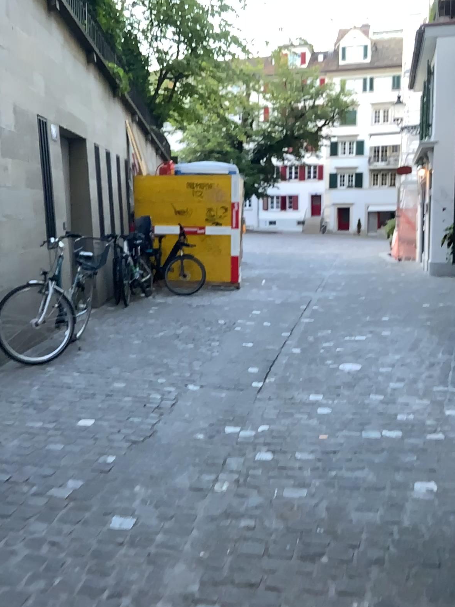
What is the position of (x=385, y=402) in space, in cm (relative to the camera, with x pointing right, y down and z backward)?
(108, 67, -427)

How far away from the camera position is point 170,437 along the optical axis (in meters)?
3.69

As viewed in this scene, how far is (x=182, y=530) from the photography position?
103 inches

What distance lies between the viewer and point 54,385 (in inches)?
184

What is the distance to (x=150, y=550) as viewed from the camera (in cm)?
243

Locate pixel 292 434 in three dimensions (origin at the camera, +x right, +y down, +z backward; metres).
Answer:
(0.39, 0.78, -3.74)

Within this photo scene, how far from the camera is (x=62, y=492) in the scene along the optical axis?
2.89 m

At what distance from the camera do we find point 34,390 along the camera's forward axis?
451cm

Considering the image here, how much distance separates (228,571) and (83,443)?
4.82ft

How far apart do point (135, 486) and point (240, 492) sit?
0.50 m

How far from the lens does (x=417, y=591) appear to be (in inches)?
84.9

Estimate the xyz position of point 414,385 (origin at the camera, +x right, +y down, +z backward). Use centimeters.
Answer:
(140, 61, -464)

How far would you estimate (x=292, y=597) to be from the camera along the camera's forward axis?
7.03 feet

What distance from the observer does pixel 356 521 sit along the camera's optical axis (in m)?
2.64
